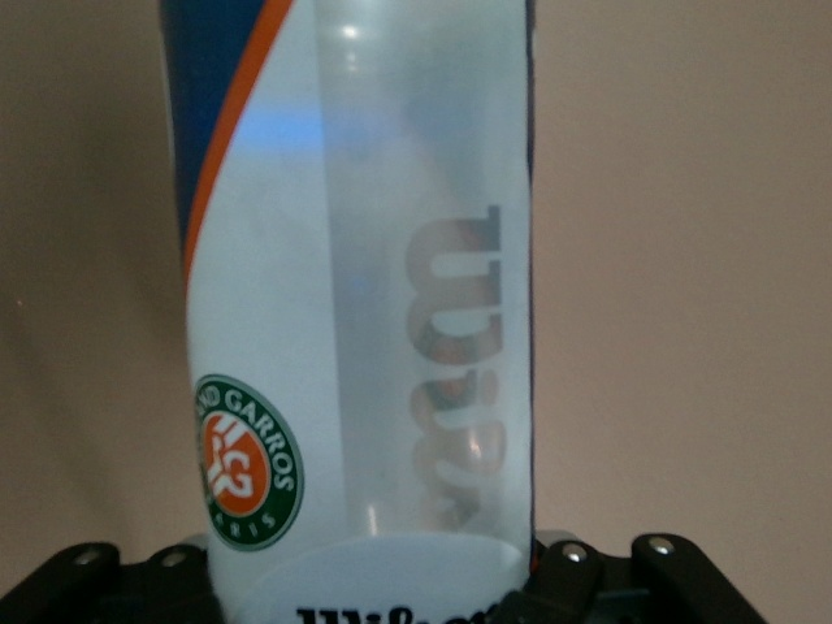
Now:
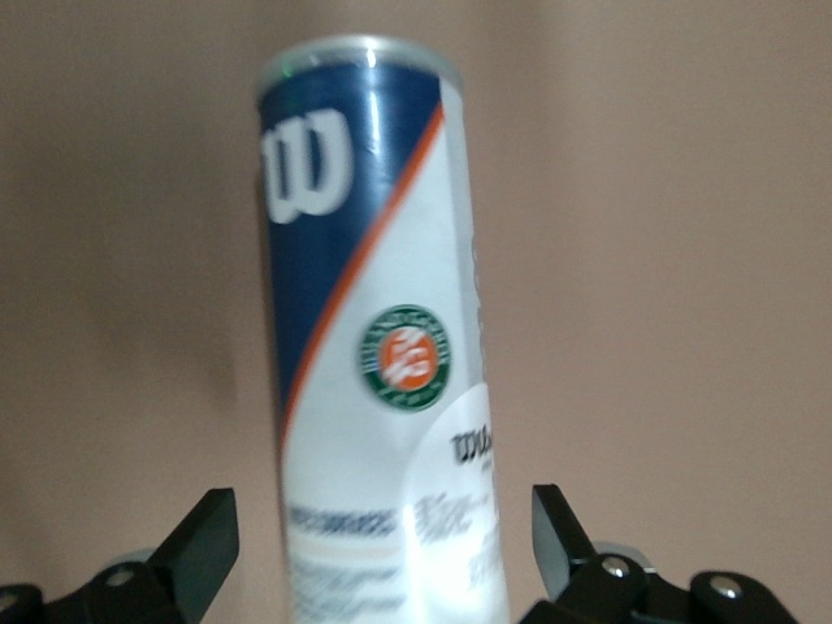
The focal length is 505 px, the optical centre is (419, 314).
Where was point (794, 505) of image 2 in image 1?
out of view
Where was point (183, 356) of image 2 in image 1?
hidden
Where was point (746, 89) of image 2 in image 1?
out of view
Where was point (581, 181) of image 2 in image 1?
[644, 93]
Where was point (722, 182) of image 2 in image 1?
[805, 86]
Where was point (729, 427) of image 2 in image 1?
[806, 351]
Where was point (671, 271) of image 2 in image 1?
[743, 186]
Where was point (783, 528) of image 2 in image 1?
out of view
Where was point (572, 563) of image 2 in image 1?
on the gripper
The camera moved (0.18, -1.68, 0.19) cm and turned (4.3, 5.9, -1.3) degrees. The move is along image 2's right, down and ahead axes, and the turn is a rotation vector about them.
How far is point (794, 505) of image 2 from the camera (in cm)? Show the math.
Same point in image 1: out of view, so can't triangulate
Depth by eye ~ 25.3 cm
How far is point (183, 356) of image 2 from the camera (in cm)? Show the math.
Same point in image 1: hidden, so can't triangulate
Depth by eye ~ 20.4 cm
